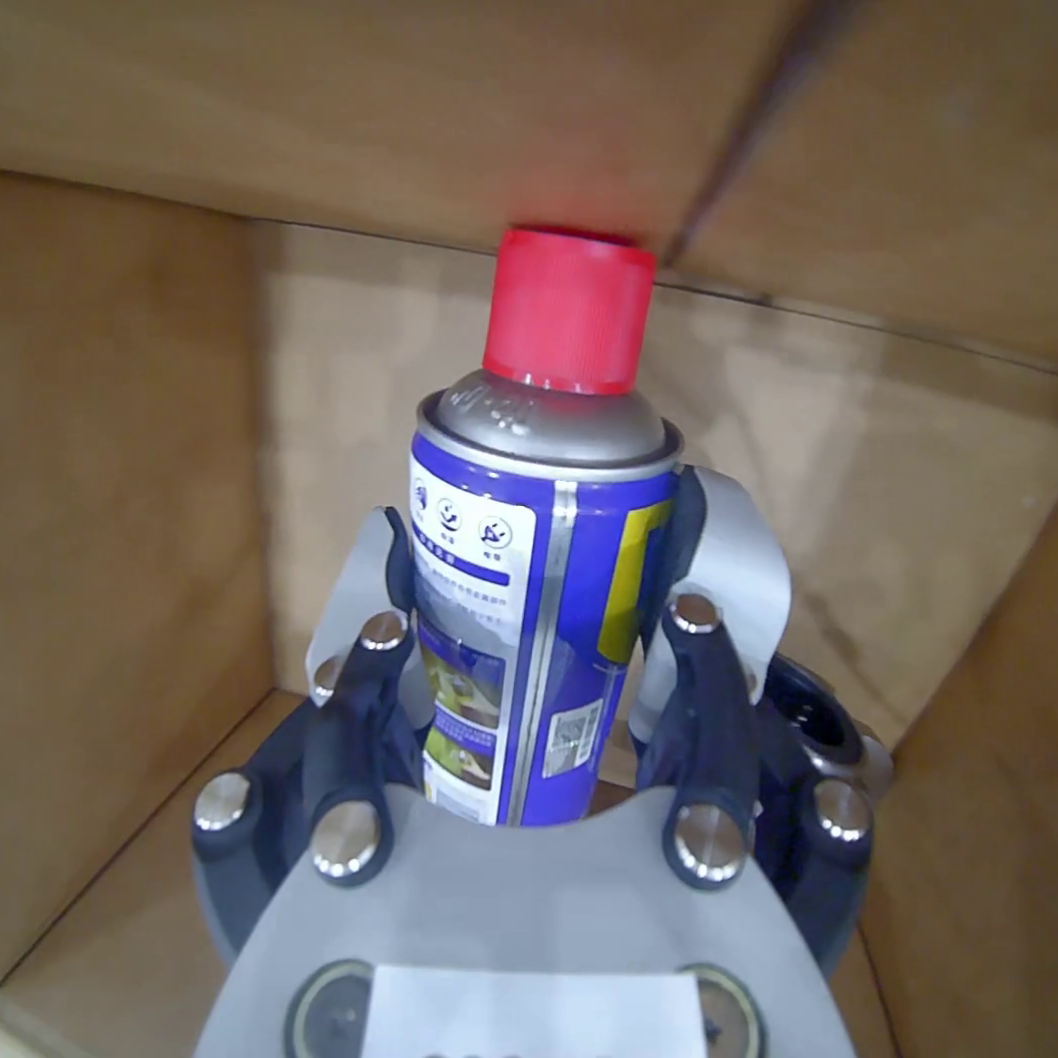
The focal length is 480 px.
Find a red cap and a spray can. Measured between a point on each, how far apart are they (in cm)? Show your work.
Red cap: at (570, 299), depth ≈ 8.8 cm
Spray can: at (544, 468), depth ≈ 8.3 cm
Offset across the image ≈ 3.2 cm
Depth offset = 8.8 − 8.3 = 0.5 cm
Distance = √(offset across the image² + depth offset²) = √(3.2² + 0.5²) = 3.2 cm
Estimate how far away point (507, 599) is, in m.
0.091
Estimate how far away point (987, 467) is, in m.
0.146
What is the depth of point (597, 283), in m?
0.088
